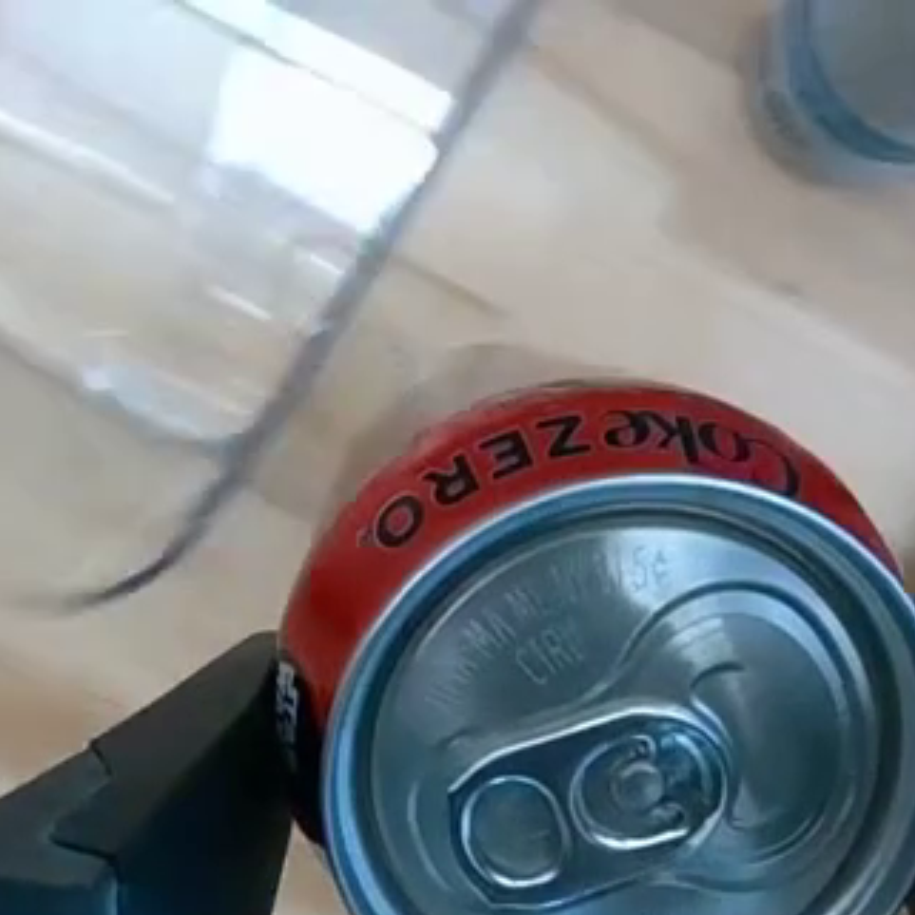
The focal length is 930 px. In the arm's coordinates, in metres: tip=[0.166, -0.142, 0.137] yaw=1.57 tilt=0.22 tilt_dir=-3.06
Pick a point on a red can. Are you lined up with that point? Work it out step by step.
Red can: pixel (634, 725)
Where the gripper would land: (552, 672)
Offset right in the picture ~ 0.005 m
Offset up in the picture ~ 0.003 m
Picture right, in the arm's axes = (cos(yaw), sin(yaw)) = (cos(1.57), sin(1.57)) = (0.001, 1.000)
Picture up, in the arm's axes = (-sin(yaw), cos(yaw)) = (-1.000, 0.001)
Move = offset right * picture right + offset up * picture up = 0.005 * (0.001, 1.000) + 0.003 * (-1.000, 0.001) = (-0.003, 0.005) m
Target = tip + move = (0.166, -0.142) + (-0.003, 0.005) = (0.163, -0.137) m
Length of the move = sqrt((-0.003)**2 + 0.005**2) = 0.006 m
Lined up (within 0.02 m)? 0.006 < 0.02, so yes
